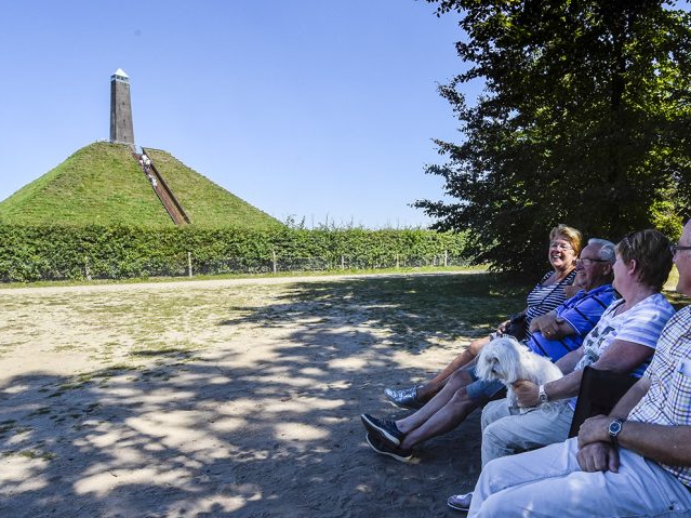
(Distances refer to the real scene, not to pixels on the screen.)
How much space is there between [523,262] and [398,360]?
8.57 metres

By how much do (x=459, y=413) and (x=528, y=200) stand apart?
8712mm

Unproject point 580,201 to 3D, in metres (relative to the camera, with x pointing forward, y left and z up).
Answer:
(9.20, -4.27, 1.05)

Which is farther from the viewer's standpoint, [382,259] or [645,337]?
[382,259]

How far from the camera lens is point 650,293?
2600 mm

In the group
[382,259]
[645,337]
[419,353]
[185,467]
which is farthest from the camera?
[382,259]

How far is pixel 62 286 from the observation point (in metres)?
24.6

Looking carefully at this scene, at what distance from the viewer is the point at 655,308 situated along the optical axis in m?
2.45

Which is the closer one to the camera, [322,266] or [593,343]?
[593,343]

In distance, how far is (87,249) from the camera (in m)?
27.5

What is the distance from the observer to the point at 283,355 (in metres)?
7.93

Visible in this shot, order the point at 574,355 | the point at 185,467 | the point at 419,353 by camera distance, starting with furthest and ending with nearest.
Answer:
the point at 419,353, the point at 185,467, the point at 574,355

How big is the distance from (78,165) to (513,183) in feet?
124

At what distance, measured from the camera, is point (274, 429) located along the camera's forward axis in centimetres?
488

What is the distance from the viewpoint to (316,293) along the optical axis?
17262mm

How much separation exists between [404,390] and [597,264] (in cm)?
237

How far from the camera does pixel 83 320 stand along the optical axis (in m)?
12.6

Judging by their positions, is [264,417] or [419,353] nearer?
[264,417]

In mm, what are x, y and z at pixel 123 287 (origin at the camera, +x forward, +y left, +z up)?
(22724, 8006, -1219)

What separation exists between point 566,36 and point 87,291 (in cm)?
1775

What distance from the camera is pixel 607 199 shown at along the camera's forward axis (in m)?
8.70

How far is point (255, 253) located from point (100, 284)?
28.4ft

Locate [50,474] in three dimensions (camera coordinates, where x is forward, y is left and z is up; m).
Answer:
(4.28, 2.04, -1.57)
